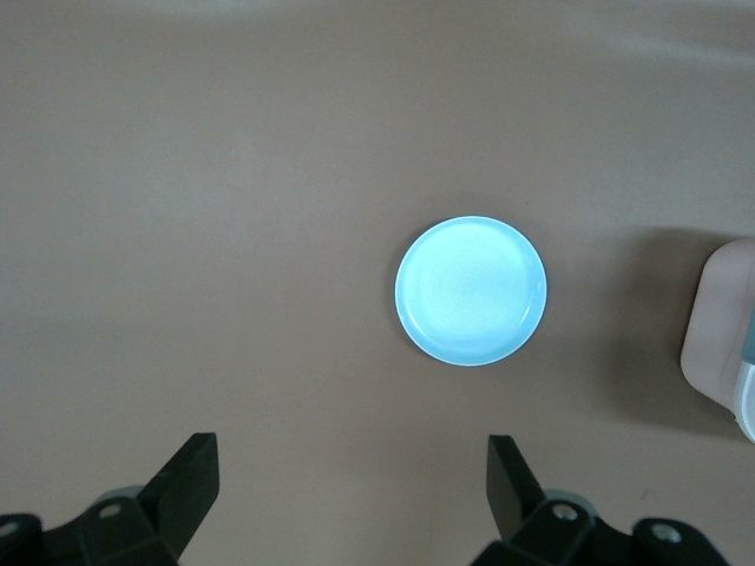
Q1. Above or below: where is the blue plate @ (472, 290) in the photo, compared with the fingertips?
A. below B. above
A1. B

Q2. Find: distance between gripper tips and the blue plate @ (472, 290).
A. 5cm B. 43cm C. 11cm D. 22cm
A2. B

